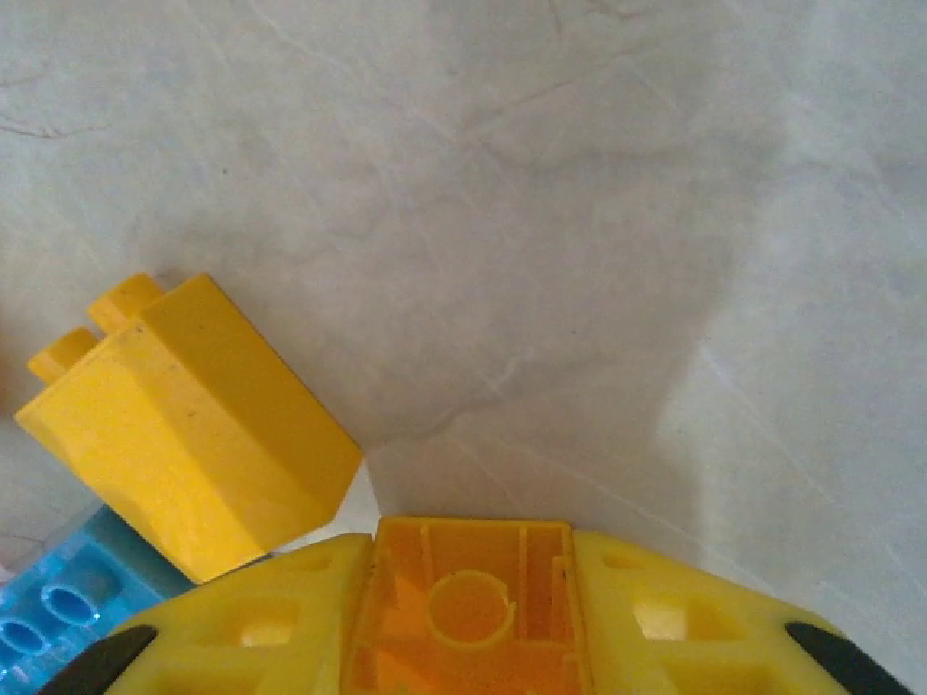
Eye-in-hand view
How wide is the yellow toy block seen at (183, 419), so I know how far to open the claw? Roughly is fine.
Close to 4 centimeters.
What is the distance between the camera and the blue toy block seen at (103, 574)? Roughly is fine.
Depth: 9 centimeters.
